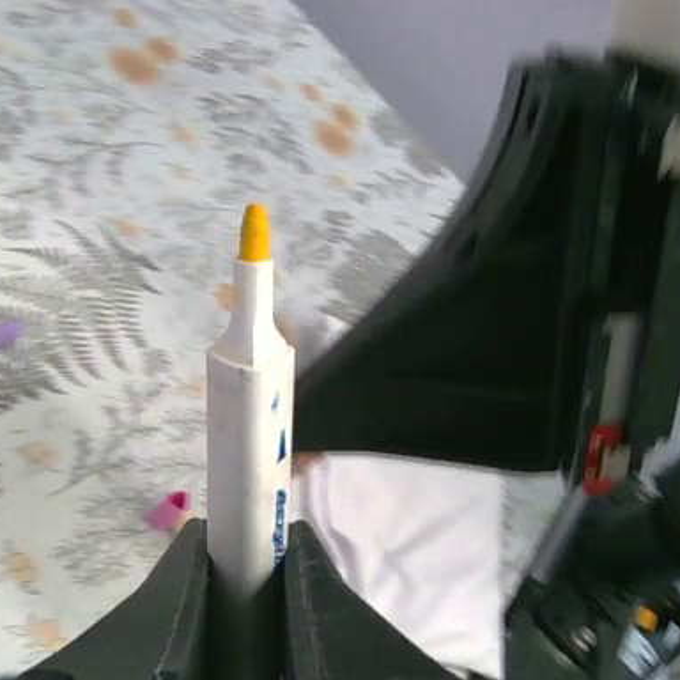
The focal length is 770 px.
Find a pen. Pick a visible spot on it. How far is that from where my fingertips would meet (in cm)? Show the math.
Where the fingertips would meet: pixel (246, 532), depth ≈ 14.9 cm
Pen: pixel (248, 362), depth ≈ 10.3 cm
Forward = object depth - fingertip depth = 10.3 - 14.9 = -4.6 cm
Right of the fingertips ≈ 0.1 cm
Down from the fingertips ≈ -2.9 cm
Straight-line distance = √(forward² + right² + down²) = √((-4.6)² + 0.1² + (-2.9)²) = 5.4 cm
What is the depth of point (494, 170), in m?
0.197
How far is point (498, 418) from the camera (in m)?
0.213
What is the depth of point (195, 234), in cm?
52.9
